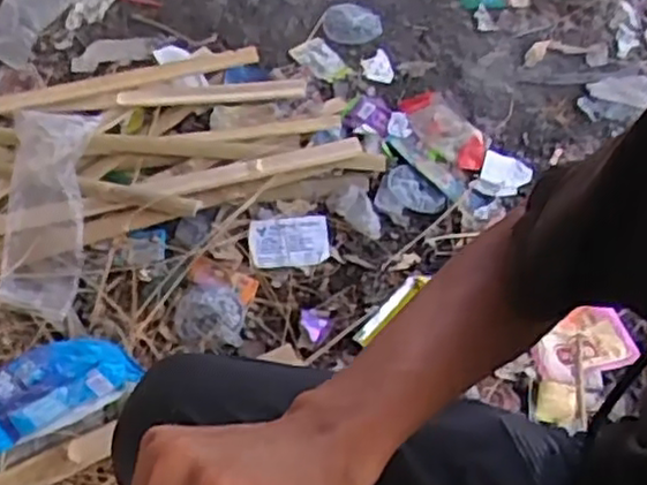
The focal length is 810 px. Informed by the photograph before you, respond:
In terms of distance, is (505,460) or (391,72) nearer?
(505,460)

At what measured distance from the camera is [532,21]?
1.30 meters

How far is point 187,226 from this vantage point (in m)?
1.09

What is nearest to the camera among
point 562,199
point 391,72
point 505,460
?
point 562,199

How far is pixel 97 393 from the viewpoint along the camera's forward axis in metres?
0.91

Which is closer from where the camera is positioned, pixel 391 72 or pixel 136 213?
pixel 136 213

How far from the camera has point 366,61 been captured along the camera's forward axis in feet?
4.08

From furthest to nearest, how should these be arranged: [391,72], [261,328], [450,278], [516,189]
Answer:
1. [391,72]
2. [516,189]
3. [261,328]
4. [450,278]

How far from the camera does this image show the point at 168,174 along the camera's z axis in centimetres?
111.4

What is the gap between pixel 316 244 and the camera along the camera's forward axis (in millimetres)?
1070

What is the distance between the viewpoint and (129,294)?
1.03 metres

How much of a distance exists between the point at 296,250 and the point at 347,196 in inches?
4.37

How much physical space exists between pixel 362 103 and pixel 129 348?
492 millimetres

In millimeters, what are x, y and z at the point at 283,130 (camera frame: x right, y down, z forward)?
(-57, -158, 1143)

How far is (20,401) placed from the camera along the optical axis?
0.89 metres

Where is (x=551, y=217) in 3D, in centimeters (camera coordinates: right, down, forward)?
(12.3, -1.4, 44.3)

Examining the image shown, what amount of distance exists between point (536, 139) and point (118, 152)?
59.6 cm

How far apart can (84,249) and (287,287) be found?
0.27 metres

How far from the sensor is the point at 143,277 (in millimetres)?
1036

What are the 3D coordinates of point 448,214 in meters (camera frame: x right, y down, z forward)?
(0.165, -0.037, 1.087)

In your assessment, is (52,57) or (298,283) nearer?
(298,283)

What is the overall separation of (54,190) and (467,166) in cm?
57.2

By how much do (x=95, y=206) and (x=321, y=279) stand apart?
1.032ft
